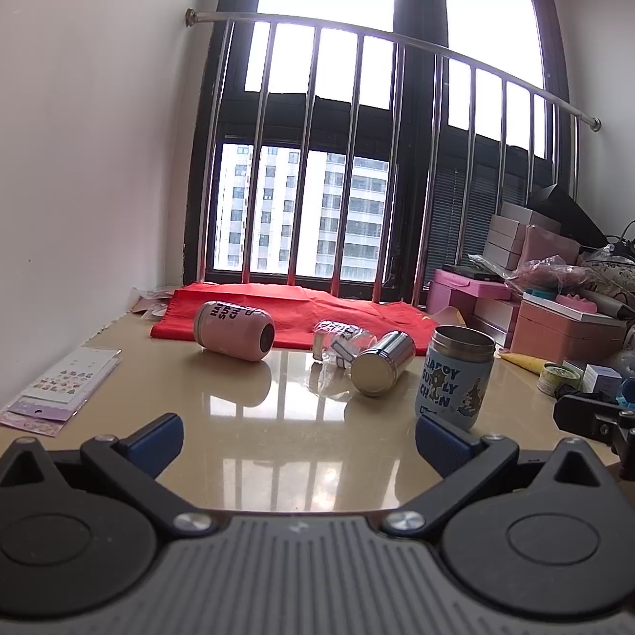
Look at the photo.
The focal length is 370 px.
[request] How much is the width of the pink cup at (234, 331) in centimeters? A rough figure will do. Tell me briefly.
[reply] Approximately 8cm.
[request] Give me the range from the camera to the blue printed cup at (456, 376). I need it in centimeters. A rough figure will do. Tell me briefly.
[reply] Estimated at 37cm.
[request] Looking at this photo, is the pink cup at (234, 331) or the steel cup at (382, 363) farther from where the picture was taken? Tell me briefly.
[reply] The pink cup is further.
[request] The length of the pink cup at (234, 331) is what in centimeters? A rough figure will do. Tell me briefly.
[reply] Estimated 13cm.
